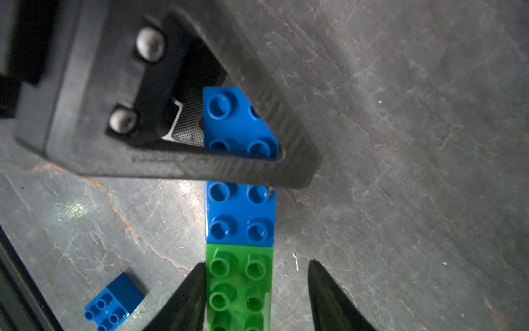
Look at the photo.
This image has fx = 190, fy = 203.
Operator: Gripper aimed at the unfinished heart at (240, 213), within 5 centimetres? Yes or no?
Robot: Yes.
